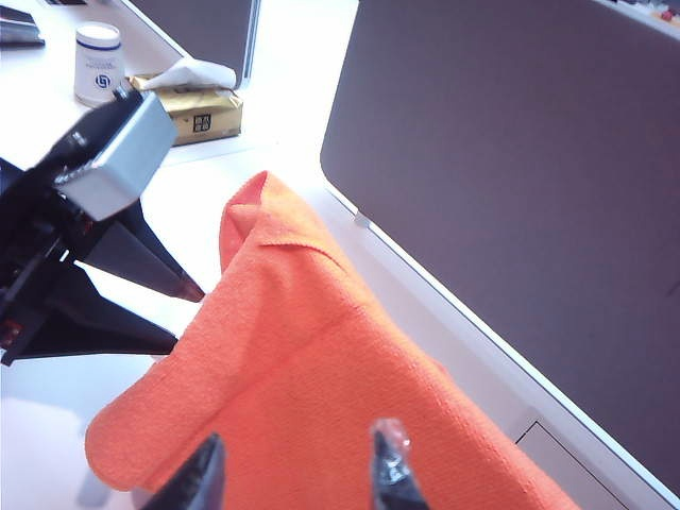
Compare the depth of the draped cloth at (319, 383) and the tissue box at (197, 106); which is closer to the camera? draped cloth
I want to know how far the white cup at (98, 62) is from the camera. I need it in millimetres. Leave out the unit. 655
340 millimeters — is the surface at (205, 181) closer than that to the camera? Nope
Measure how far the white cup at (98, 62) and the surface at (644, 465) are from each other. I need it in millimetres. Leave out the unit. 794
Now determine: the surface at (102, 322) or the surface at (589, 236), which is farther from the camera? surface at (589, 236)
How long would a straight line from the draped cloth at (319, 383) to the surface at (589, 236) be? I need it in millimetres. Leave out the unit. 298
What distance is the surface at (644, 465) from the camera at? I need it in millimetres. Leave out the unit. 458
